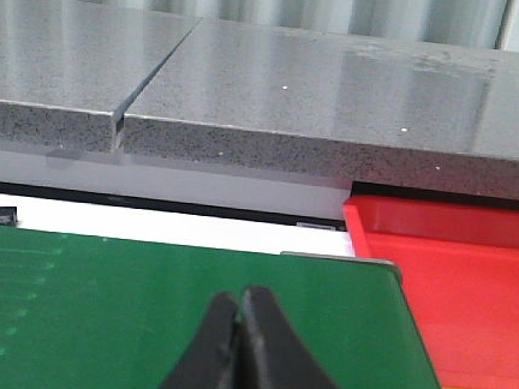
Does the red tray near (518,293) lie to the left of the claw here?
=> No.
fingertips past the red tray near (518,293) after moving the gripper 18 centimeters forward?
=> No.
